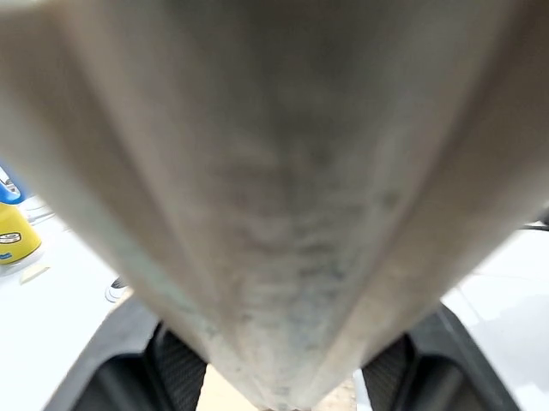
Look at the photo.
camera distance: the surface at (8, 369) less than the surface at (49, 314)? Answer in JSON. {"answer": true}
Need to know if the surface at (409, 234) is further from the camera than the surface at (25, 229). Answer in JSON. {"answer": false}
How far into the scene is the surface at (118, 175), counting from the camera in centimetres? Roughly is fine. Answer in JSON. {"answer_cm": 3}
